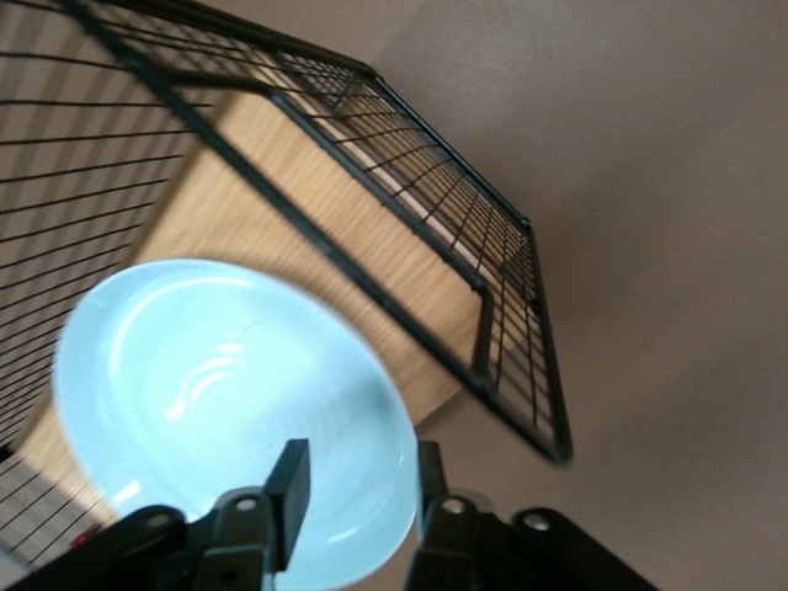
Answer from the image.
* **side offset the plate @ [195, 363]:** 7.4 centimeters left
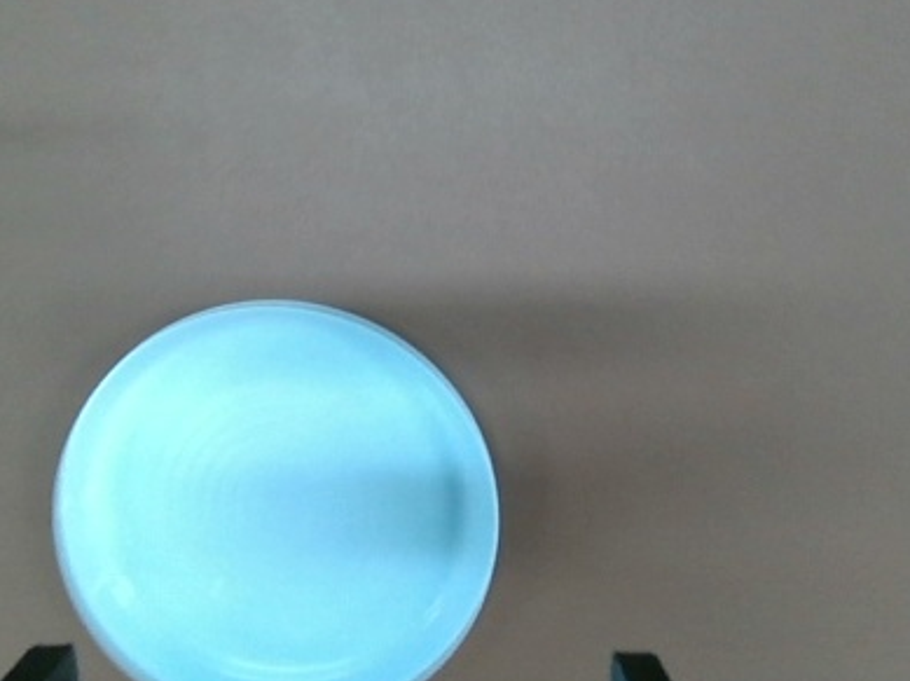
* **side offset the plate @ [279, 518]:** 4.5 centimeters left
